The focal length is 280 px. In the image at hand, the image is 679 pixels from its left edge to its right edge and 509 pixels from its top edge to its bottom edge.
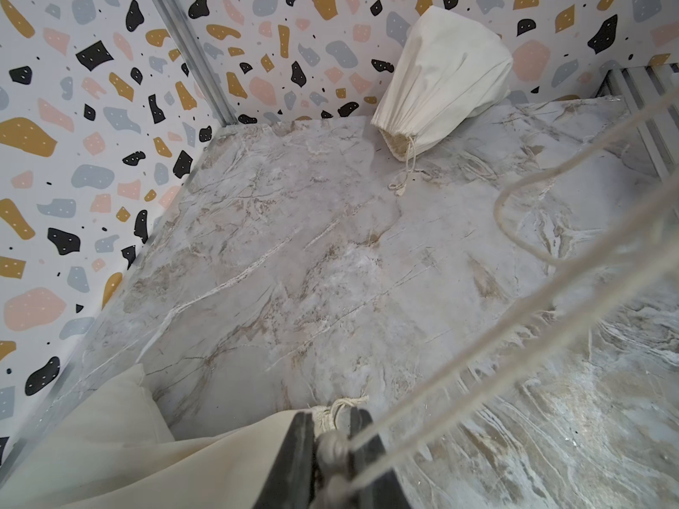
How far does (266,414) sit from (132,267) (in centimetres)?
31.3

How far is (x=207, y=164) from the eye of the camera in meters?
0.532

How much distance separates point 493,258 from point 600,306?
4.00 inches

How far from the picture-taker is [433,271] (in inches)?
13.22

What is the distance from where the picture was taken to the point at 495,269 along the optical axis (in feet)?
1.059

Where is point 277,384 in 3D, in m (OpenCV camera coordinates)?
(-0.066, 0.131, 0.298)

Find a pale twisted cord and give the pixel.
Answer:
(503,334)

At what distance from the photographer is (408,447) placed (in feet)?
0.807

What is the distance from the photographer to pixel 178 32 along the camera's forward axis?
1.735 feet

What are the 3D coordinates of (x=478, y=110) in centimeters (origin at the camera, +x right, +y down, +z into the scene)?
(21.2, -20.4, 44.7)

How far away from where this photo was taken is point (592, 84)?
47.9 cm

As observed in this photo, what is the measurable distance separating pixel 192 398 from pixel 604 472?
0.378 metres

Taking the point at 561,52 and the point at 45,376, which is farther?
the point at 561,52

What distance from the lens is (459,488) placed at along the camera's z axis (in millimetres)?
230

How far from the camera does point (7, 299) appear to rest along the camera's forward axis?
0.335m

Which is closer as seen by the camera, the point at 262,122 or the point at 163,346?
the point at 163,346

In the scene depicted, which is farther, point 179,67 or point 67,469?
point 179,67

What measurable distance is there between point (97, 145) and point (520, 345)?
610 millimetres
